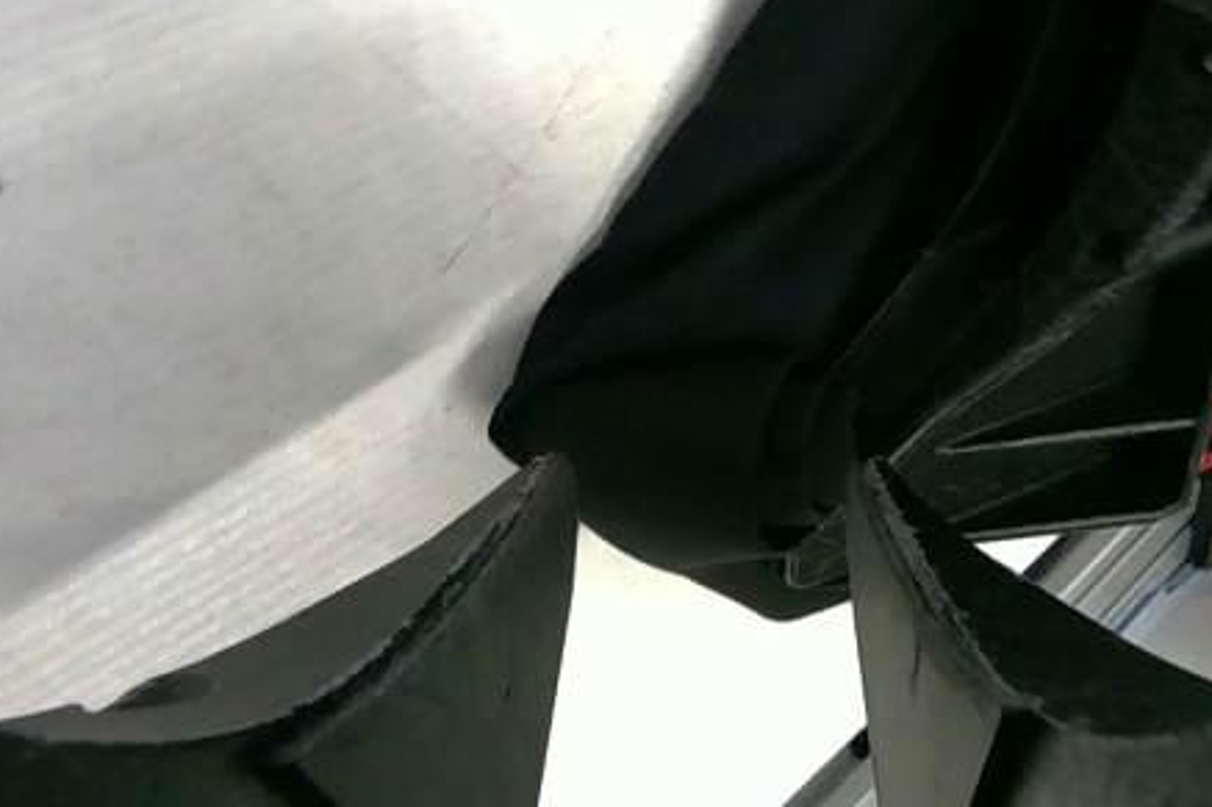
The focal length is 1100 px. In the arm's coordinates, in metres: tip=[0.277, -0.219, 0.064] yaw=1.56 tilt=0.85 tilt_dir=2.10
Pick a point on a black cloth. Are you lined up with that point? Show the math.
Black cloth: at (680, 361)
Spot straight below the gripper: (513, 352)
Offset right in the picture ≈ 0.023 m
Offset up in the picture ≈ -0.005 m
Picture right, in the arm's axes = (cos(yaw), sin(yaw)) = (cos(1.56), sin(1.56)) = (0.011, 1.000)
Picture up, in the arm's axes = (-sin(yaw), cos(yaw)) = (-1.000, 0.011)
Move = offset right * picture right + offset up * picture up = 0.023 * (0.011, 1.000) + (-0.005) * (-1.000, 0.011) = (0.005, 0.023) m
New position = tip + move = (0.277, -0.219) + (0.005, 0.023) = (0.282, -0.196) m
Distance to move = sqrt(0.005^2 + 0.023^2) = 0.024 m
Lined up (within 0.02 m)? 0.024 >= 0.02, so no
